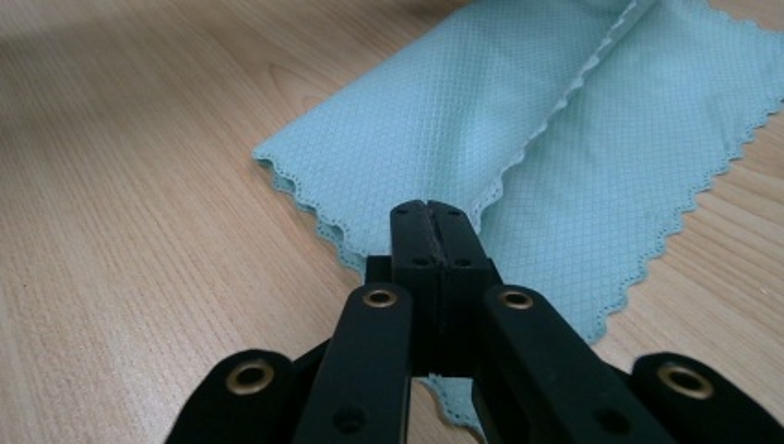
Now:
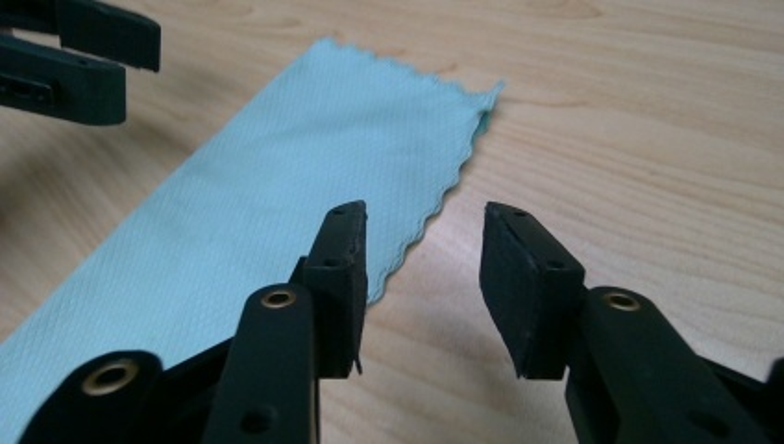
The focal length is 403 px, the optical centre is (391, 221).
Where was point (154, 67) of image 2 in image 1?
out of view
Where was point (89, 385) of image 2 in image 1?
on the gripper
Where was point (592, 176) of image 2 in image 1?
out of view
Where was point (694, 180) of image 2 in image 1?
out of view
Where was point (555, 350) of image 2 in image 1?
on the gripper
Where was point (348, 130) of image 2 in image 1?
[662, 46]
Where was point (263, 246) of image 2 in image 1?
[609, 110]
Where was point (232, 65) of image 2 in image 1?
out of view
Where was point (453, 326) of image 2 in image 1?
out of view
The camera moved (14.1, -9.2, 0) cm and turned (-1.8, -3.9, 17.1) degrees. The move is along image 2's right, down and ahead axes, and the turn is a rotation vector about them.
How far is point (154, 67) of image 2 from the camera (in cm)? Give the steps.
In image 1: out of view, so can't triangulate
Estimated depth ≈ 19.1 cm
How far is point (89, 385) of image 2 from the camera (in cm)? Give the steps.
In image 1: it moves with the camera, so can't triangulate
Estimated depth ≈ 5.4 cm
